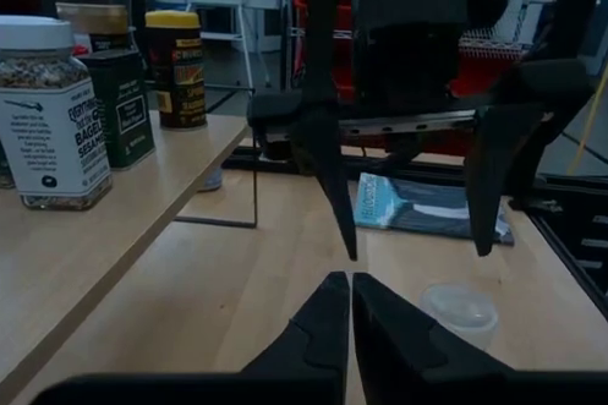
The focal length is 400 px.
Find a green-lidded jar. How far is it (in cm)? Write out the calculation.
Position in the image: (114, 65)
Edge pixels: (108, 51), (139, 160)
Apparent span = sqrt((139 - 108)^2 + (160 - 51)^2) = 113 px
Physical span: about 8.4 cm
Depth = focal length * physical span / apparent span = 400 * 8.4 / 113 = 29.7 cm
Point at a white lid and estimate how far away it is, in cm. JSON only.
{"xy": [20, 32], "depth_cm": 19.9}
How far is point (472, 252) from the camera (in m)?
0.51
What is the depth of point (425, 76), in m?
0.22
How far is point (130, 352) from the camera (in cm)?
33.5
